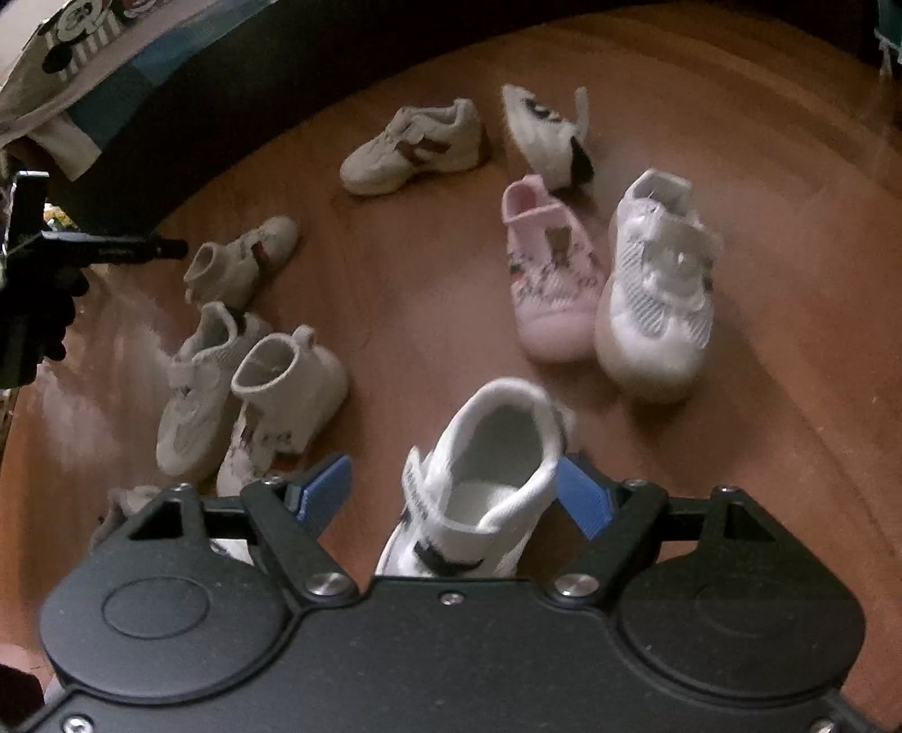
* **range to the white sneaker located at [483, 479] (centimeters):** 19.4
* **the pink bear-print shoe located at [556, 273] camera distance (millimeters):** 251
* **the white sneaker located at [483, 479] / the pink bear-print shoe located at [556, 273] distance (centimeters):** 13.4
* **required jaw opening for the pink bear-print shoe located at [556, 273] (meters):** 0.059
